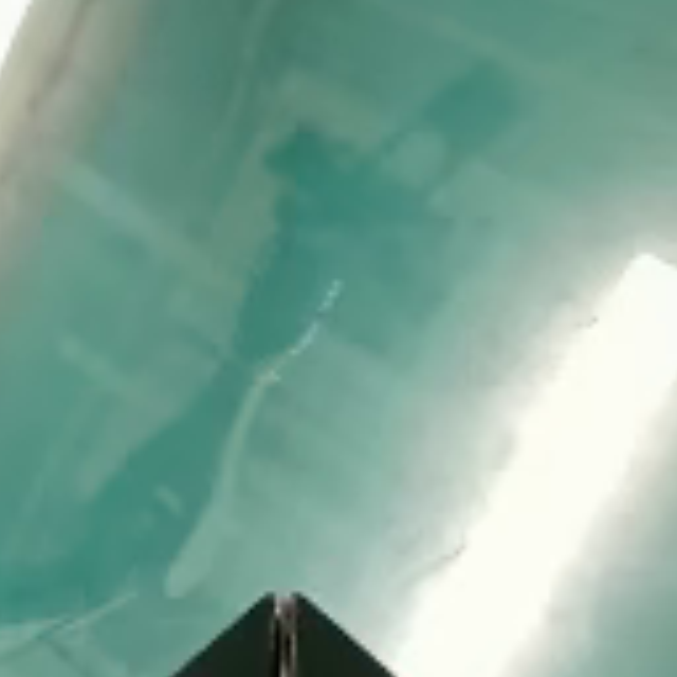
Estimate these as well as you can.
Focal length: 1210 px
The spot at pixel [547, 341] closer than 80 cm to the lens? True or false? true
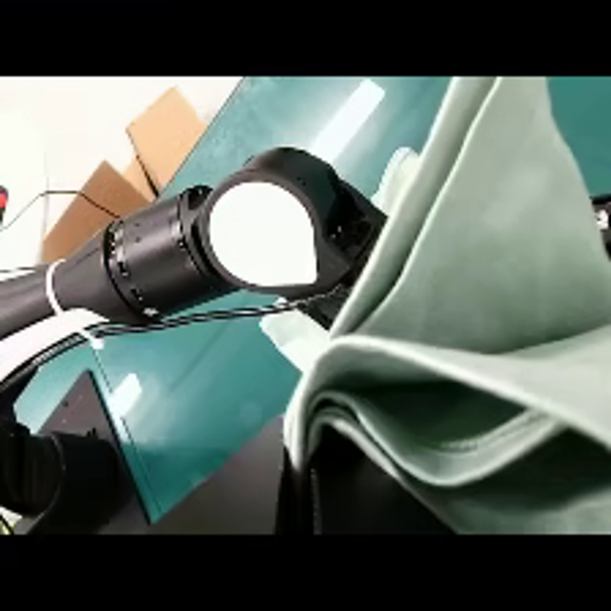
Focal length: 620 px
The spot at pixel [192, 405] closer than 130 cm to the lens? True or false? true
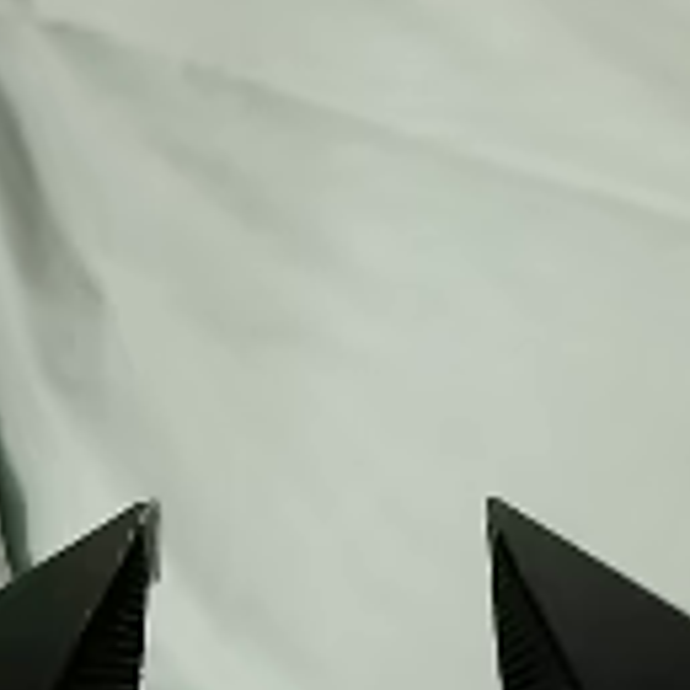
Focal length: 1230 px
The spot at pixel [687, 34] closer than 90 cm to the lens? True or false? true
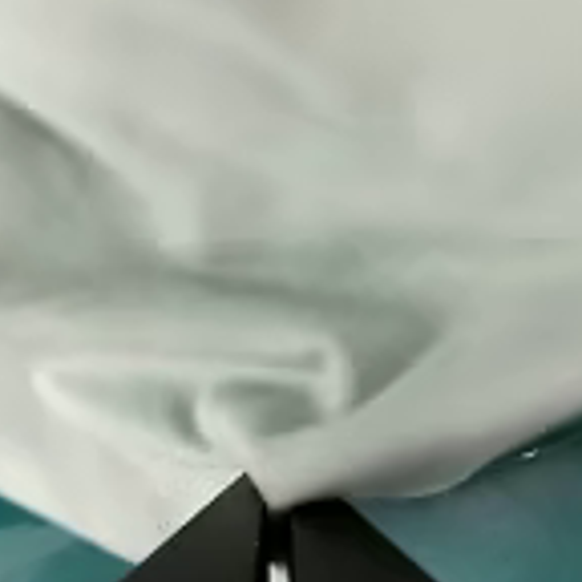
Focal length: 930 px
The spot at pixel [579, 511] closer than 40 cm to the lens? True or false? true
